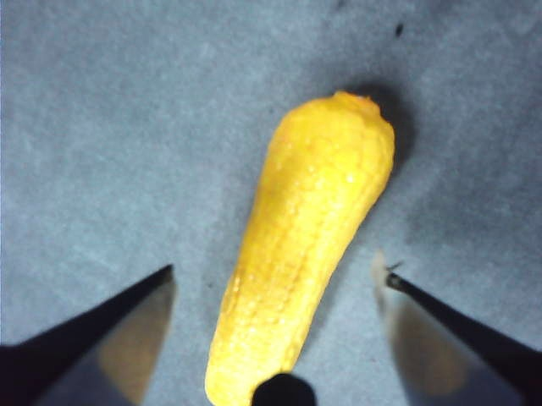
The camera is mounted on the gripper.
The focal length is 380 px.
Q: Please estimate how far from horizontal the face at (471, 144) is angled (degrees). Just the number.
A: 0
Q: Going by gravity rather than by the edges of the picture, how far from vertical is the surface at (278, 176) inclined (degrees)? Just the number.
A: 54
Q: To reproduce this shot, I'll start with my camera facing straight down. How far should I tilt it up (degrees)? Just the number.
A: 15
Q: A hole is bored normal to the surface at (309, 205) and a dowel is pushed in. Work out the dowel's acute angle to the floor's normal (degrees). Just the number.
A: 5
